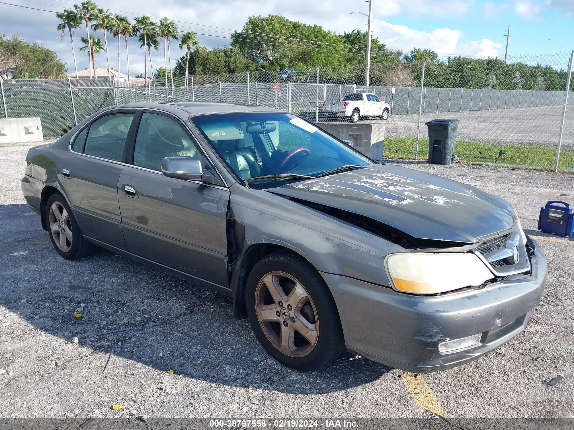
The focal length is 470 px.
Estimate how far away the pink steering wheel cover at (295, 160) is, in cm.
377.9
